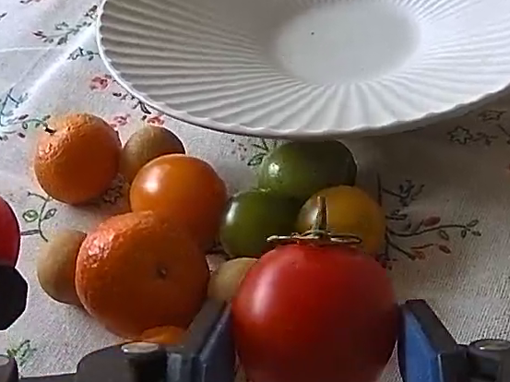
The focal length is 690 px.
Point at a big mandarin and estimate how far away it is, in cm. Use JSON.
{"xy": [137, 269], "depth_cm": 19.3}
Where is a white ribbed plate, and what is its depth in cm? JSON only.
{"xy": [322, 11], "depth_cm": 33.0}
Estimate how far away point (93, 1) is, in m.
0.38
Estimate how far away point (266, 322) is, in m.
0.12
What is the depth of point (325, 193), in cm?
21.9
